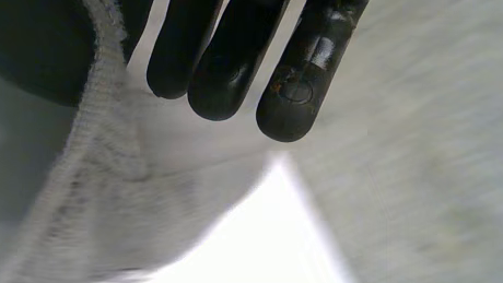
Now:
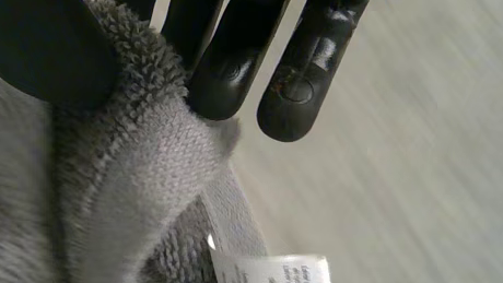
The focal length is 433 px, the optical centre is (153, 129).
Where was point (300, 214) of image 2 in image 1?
[443, 147]
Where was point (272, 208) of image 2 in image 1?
[408, 140]
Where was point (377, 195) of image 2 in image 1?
out of view
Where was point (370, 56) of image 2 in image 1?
out of view
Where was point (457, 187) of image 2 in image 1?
out of view
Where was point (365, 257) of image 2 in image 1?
out of view
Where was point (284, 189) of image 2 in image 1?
[423, 119]
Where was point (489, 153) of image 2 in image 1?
out of view
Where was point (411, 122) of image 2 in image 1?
out of view
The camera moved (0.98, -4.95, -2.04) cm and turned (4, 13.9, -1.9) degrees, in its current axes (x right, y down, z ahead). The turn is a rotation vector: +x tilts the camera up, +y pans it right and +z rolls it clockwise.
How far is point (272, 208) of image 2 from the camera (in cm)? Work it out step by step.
Same point in image 1: (408, 140)
Lens distortion: small
Corrected for the turn = (408, 140) rotated by (-4, -13.9, 1.9) degrees = (282, 174)
Disparity in y = 174 - 208 = -34 px
Pixels from centre = 174 - 129 = 45 px
Depth = (focal length × move down - pixels from centre × move ahead) / disparity = (433 × (-4.95) - 45 × (-2.04)) / (-34) = (-2143.35 - (-91.8)) / (-34) = -2051.55 / (-34) = 60.3 cm
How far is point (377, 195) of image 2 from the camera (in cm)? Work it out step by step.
Same point in image 1: out of view, so can't triangulate
Depth ≈ 57.0 cm
